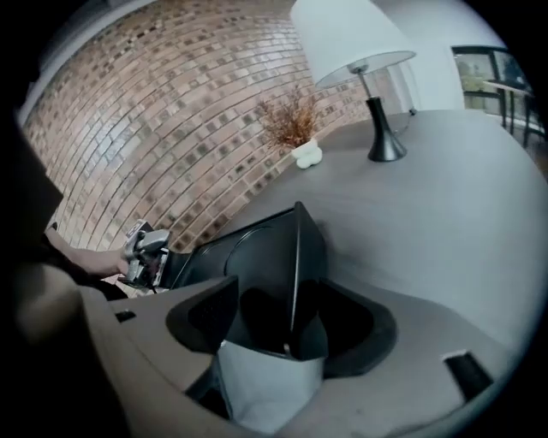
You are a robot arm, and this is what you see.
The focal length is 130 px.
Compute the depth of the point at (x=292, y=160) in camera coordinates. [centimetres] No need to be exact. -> ~71 centimetres
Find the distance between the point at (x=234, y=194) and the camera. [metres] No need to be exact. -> ~0.62 metres
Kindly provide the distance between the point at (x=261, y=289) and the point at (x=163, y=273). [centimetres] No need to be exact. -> ~27 centimetres
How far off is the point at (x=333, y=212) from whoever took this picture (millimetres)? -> ~220 millimetres
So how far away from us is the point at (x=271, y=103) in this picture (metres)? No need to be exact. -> ~0.57 metres
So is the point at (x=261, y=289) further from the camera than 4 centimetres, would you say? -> Yes
